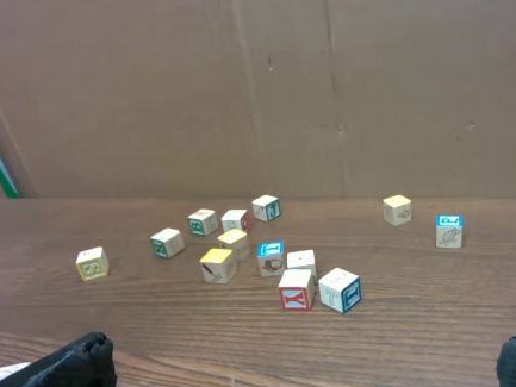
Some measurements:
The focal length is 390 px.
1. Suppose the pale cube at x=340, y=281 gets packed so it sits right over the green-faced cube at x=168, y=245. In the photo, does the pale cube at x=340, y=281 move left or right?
Left.
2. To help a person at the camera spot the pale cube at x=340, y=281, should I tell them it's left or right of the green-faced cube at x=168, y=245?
Right.
